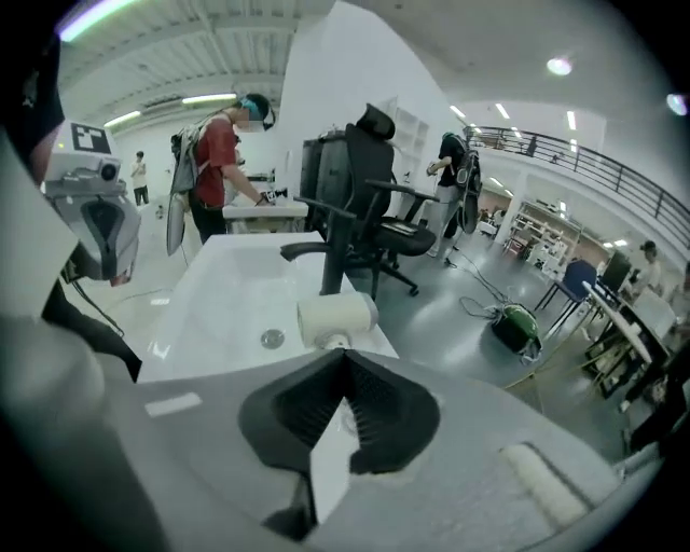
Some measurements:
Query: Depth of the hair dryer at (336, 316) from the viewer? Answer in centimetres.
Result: The depth is 22.4 centimetres.
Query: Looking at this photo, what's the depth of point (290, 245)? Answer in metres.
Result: Roughly 0.246 metres.
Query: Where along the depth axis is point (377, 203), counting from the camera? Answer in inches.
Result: The camera is 29.0 inches from point (377, 203).
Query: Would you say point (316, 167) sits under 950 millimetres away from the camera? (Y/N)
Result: N
